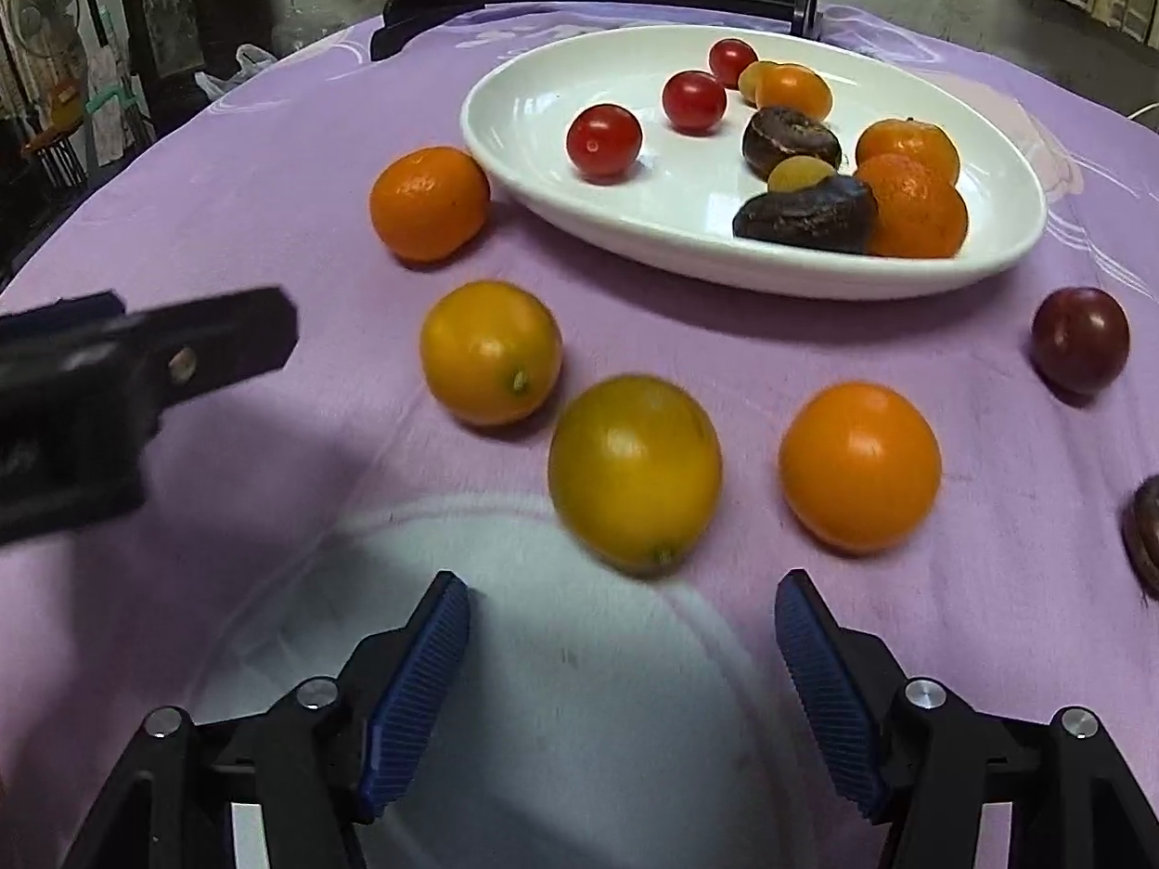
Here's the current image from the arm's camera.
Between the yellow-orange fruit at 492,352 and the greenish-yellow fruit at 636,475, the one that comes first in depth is the greenish-yellow fruit.
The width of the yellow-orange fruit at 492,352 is 3.5 cm.
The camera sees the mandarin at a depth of 17.6 cm.
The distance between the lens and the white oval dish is 24.5 cm.
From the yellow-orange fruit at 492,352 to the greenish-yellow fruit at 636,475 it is 4.8 cm.
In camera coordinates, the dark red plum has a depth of 14.0 cm.
